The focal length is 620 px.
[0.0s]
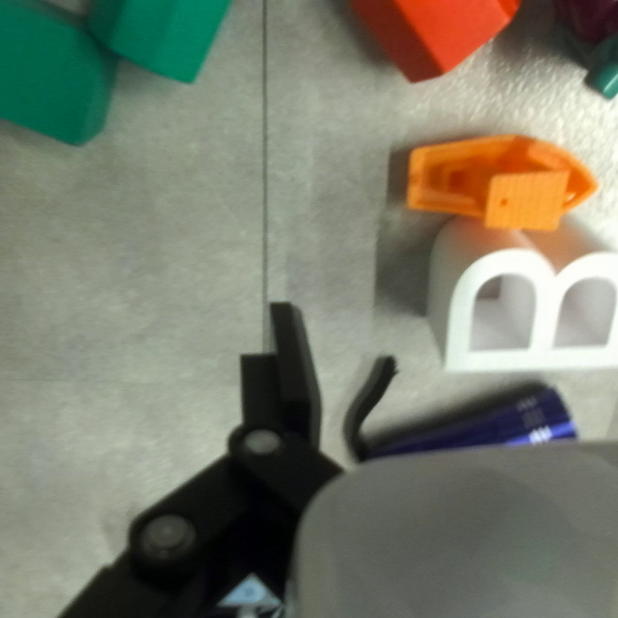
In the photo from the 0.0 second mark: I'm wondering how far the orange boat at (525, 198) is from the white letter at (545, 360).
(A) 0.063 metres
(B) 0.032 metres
A
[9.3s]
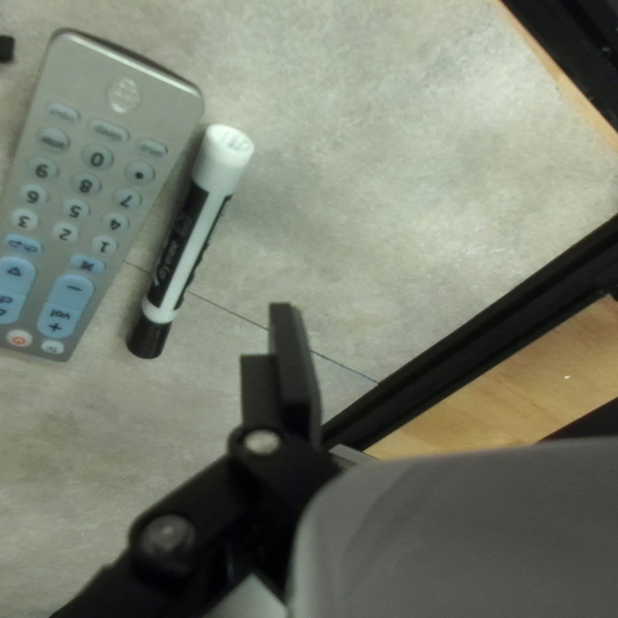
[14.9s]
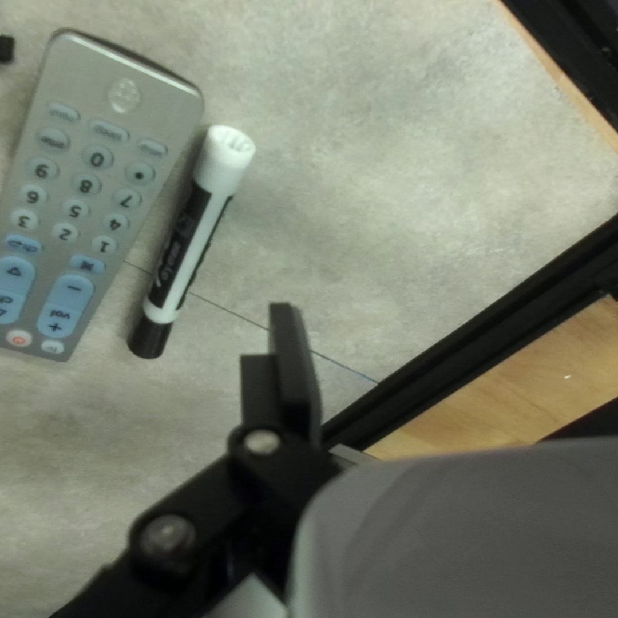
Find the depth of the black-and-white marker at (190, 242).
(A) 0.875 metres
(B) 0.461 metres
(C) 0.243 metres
C
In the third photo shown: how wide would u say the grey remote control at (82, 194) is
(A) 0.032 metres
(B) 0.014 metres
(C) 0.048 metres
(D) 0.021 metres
C
